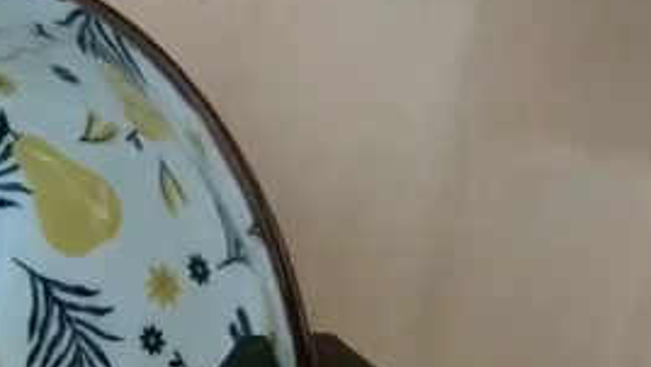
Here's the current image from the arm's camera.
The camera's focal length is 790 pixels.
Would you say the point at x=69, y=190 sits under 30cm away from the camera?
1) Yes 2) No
1
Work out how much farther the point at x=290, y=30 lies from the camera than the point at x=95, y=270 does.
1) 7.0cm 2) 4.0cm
2
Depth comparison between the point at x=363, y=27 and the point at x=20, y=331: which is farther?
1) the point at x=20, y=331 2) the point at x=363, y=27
2
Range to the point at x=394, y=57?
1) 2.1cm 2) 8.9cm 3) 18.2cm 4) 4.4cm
3
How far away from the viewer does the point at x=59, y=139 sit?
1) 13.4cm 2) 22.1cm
1
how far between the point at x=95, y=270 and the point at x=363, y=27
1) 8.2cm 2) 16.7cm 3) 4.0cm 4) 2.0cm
1
